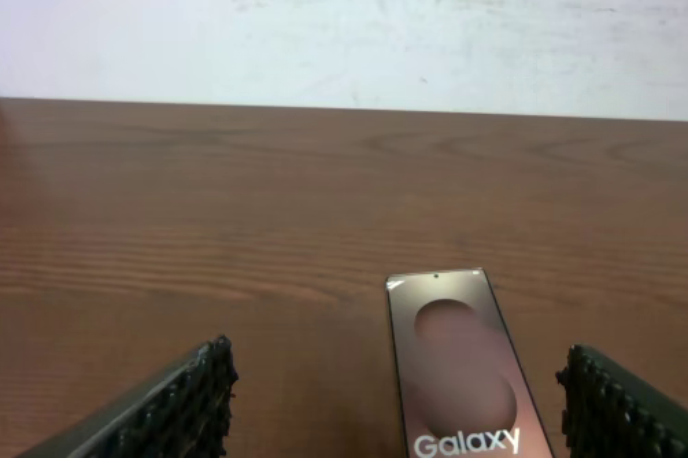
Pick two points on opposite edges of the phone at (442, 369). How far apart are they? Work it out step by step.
Physical span ~ 7.5 cm
Endpoints: (398, 375), (517, 360)
Apparent span = sqrt((517 - 398)**2 + (375 - 360)**2) = 120 px
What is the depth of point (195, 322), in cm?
30.1
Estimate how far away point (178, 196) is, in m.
0.420
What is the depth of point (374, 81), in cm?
57.9
